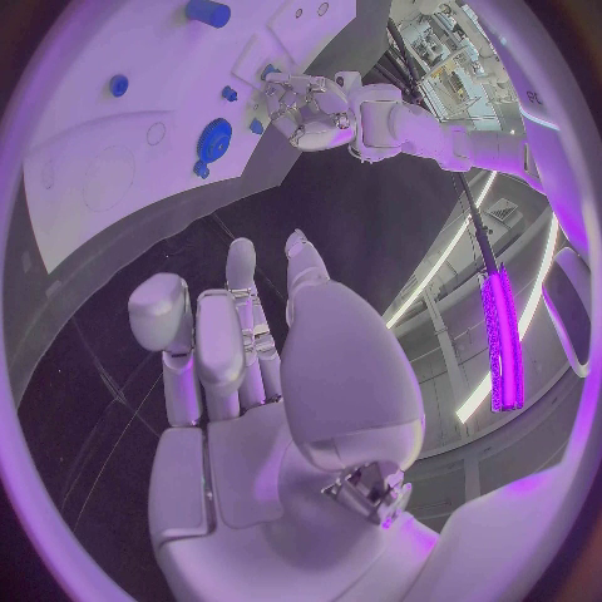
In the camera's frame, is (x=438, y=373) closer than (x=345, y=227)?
No

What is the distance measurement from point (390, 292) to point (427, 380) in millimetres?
1884

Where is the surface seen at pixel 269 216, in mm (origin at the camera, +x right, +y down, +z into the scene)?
(-154, -391, 931)

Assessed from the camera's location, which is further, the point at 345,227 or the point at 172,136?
the point at 345,227

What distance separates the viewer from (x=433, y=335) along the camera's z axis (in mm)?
2188

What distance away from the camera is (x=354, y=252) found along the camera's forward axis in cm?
110.3

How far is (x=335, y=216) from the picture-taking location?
100.2cm

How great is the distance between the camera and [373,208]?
1.00 m

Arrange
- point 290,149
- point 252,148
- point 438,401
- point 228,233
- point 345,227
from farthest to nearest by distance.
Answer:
point 438,401
point 345,227
point 228,233
point 290,149
point 252,148

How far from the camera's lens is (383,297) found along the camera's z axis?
126.0 centimetres

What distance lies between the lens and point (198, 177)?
0.785 ft

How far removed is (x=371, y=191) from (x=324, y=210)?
347mm

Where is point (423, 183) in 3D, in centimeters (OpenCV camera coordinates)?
(95.0, -69.7, 93.5)

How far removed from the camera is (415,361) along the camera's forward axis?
7.515 ft

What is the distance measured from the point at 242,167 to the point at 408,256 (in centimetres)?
128.1

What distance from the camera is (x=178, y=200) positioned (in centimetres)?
24.9

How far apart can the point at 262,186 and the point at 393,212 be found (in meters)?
0.93
